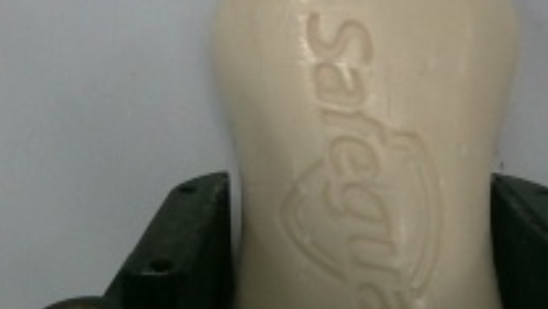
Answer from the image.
<question>The surface at (475, 294) or the surface at (129, 236): which one is nearer the camera?</question>
<answer>The surface at (475, 294)</answer>
<question>For this image, is the camera closer to the surface at (405, 192) or not, when compared with the surface at (121, 82)? (yes/no)</question>
<answer>Yes</answer>
<question>I'm wondering how far the surface at (17, 92) is from the surface at (475, 294).</question>
<answer>Around 9.5 cm</answer>
<question>What's the distance from my viewpoint to the surface at (22, 192)?</question>
<answer>Around 11.3 cm</answer>
<question>Using depth, how far is the surface at (129, 236) from the surface at (121, 82)?</question>
<answer>Around 3.1 cm</answer>
<question>what's the real distance the surface at (405, 192) to the surface at (22, 192)</question>
<answer>Around 7.8 cm</answer>
<question>What's the distance to the surface at (17, 92) from the camera position?</question>
<answer>Around 11.7 cm</answer>
